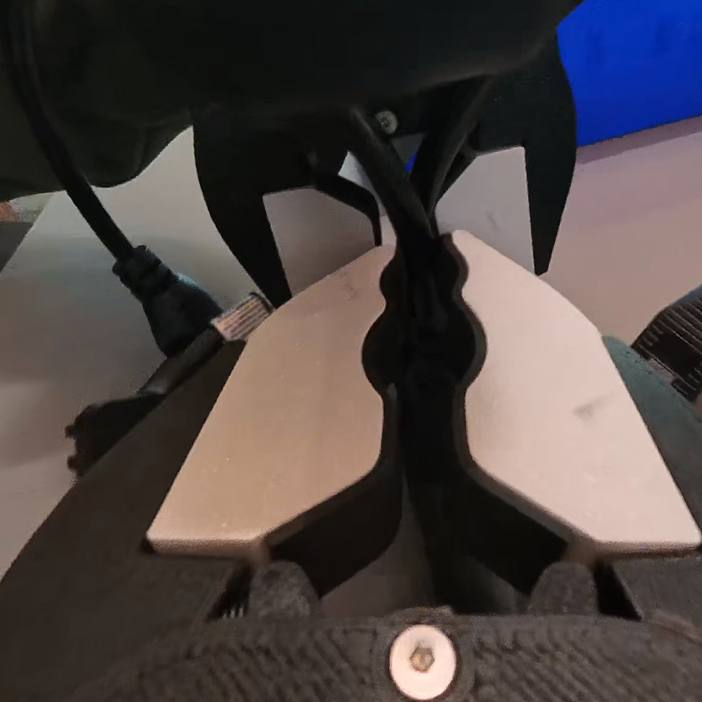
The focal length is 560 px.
Question: how far away is the spot at [256, 489] from the camera in this shot
Answer: 7.5 cm

Question: Estimate how far from the lens the spot at [176, 331] is.
Answer: 24.6 cm

Question: How far does the camera sit from the spot at [281, 321]?
Answer: 10.1 cm

Question: Please determine how far apart the spot at [256, 489] and the spot at [281, 321] are.
Answer: 3.4 cm

Question: Which one is more in the foreground, the spot at [24, 627] or the spot at [500, 352]?
Answer: the spot at [24, 627]

Question: does the spot at [384, 402] exceed 10 cm in distance from the camera
Answer: no

Question: Tell me the distance from the viewpoint to the spot at [358, 455].
Answer: 7.7 cm

